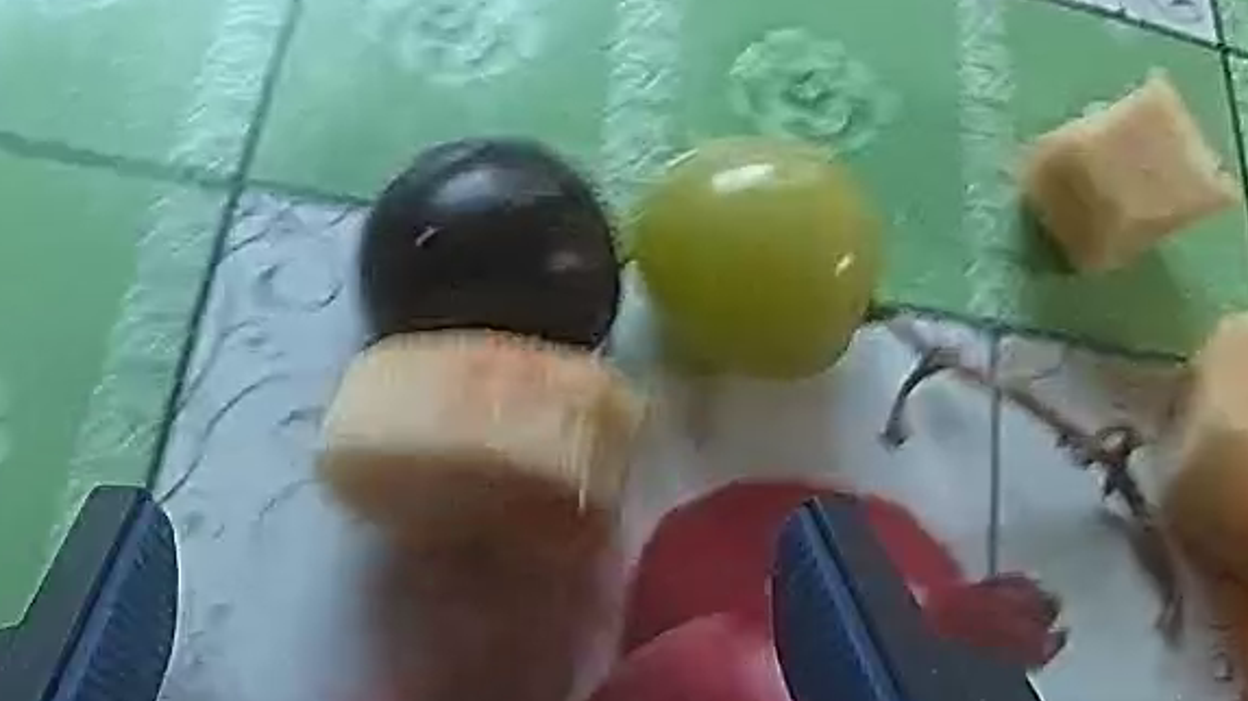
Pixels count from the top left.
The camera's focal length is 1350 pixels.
In a mirrored copy of this image, which would be further right, the green grape at column 754, row 249 or the dark plum? -> The dark plum.
Which side edge of the image does the dark plum fail to be nearer to than the green grape at column 754, row 249, left or right? -> Right.
